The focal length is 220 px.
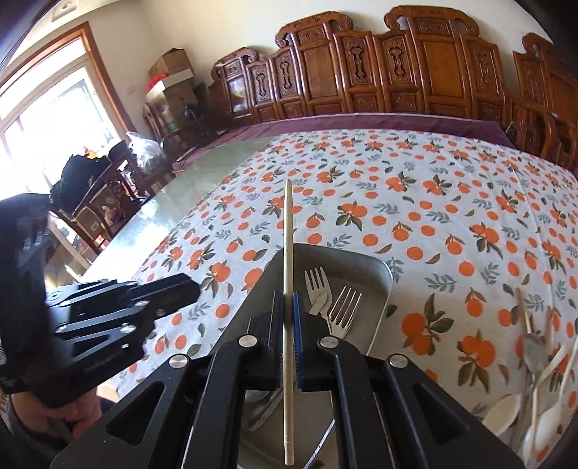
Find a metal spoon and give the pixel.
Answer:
[535, 346]

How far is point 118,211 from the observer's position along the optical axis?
1.111m

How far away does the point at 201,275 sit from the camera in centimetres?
32.9

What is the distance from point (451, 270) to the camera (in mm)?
203

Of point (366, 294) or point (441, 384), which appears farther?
point (366, 294)

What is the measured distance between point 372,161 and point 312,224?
8.25 inches

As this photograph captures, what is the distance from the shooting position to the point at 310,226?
330mm

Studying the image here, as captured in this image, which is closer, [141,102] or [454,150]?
[454,150]

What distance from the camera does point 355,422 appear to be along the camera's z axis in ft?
0.136

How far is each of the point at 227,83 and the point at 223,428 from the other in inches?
76.94

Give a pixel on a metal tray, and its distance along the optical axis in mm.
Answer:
(376, 274), 198 mm

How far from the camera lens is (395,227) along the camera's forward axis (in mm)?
275

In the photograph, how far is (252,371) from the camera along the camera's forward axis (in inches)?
2.64

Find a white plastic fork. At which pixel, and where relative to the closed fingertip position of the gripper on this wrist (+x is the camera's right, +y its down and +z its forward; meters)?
[314,281], offset (0.028, 0.005, 0.108)

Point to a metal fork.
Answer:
(343, 307)

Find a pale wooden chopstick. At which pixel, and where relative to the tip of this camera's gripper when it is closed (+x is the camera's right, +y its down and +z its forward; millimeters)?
[288, 253], offset (-1, -30, 18)

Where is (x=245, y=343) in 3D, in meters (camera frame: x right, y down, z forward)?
(-0.016, 0.038, 0.076)

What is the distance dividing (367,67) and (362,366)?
4.323 feet

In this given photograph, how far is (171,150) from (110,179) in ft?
2.380

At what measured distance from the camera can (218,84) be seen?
1442 millimetres

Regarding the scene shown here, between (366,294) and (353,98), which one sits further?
(353,98)

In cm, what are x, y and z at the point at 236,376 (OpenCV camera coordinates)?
(-1.6, 4.2, 6.0)
